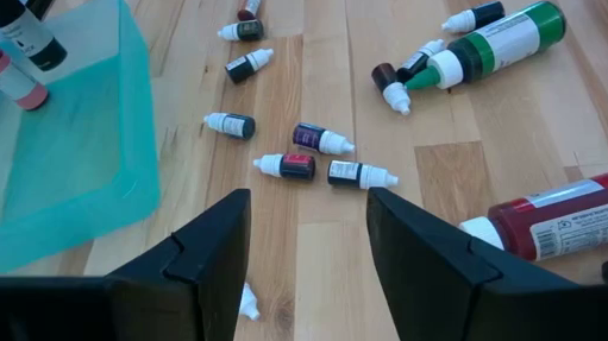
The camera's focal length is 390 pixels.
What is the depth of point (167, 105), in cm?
38.8
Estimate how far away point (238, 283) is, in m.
0.09
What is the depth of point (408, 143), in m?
0.29
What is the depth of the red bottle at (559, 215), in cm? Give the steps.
Real span ≈ 3.5 cm
Opposite edges: (552, 190), (570, 253)
Span in the image = √((570 − 552)² + (253 − 190)²) = 66 px
Distance from the camera = focal length × real span ÷ span in the image = 390 × 3.5 ÷ 66 = 20.7 cm
